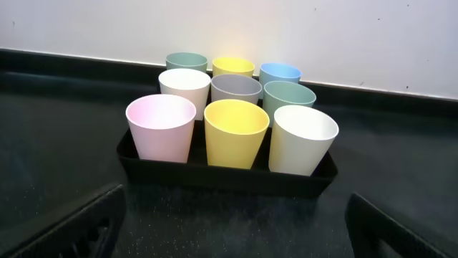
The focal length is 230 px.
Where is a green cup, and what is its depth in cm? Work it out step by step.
Location: (179, 60)
Edges: (166, 59), (206, 63)
Size in pixels = √((206 − 166)² + (63 − 59)²) = 40 px
Actual size ≈ 7.8 cm
Distance from the camera = focal length × actual size / size in pixels = 230 × 7.8 / 40 = 44.9 cm
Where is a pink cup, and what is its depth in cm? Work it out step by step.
Location: (161, 113)
Edges: (156, 160), (162, 94)
Size in pixels = √((162 − 156)² + (160 − 94)²) = 66 px
Actual size ≈ 8.2 cm
Distance from the camera = focal length × actual size / size in pixels = 230 × 8.2 / 66 = 28.6 cm
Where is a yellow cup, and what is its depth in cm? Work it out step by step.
Location: (236, 118)
Edges: (231, 166), (238, 100)
Size in pixels = √((238 − 231)² + (166 − 100)²) = 66 px
Actual size ≈ 8.5 cm
Distance from the camera = focal length × actual size / size in pixels = 230 × 8.5 / 66 = 29.6 cm
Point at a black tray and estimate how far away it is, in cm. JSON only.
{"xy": [193, 174], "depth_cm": 27.2}
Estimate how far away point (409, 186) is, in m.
0.329
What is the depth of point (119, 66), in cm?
49.6
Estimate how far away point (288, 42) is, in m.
0.466
